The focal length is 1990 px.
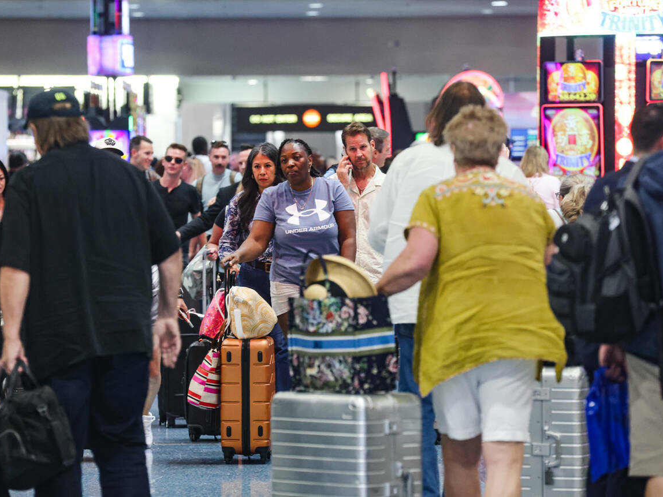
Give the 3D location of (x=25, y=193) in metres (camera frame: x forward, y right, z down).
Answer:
(6.39, -0.99, -0.18)

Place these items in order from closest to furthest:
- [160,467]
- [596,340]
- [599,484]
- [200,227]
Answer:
[596,340] → [599,484] → [160,467] → [200,227]

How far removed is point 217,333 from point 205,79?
35404mm

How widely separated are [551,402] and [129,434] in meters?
2.34

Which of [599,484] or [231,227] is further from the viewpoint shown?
[231,227]

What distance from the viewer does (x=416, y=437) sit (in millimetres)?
6875

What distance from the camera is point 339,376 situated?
22.0ft

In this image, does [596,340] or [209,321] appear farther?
[209,321]

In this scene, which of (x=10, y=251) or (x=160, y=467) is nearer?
(x=10, y=251)

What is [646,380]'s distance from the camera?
6082 millimetres

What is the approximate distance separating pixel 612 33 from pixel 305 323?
57.2ft

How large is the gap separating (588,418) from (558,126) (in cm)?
1702

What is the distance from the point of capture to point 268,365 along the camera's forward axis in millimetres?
11492

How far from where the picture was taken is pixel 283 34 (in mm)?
45406

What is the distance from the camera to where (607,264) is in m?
6.06

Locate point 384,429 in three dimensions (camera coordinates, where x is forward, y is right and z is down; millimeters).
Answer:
(6652, 177, 607)

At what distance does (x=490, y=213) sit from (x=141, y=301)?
1.20 m

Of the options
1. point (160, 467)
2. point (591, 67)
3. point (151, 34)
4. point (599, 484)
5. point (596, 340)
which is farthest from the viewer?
point (151, 34)

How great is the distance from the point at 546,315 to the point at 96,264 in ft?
4.82

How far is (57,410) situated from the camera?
6.14 meters

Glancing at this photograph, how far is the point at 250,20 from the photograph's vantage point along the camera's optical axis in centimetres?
4516

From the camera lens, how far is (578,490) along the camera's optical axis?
832 cm

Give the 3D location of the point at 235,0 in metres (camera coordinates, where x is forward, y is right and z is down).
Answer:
(40.25, -1.95, -5.03)
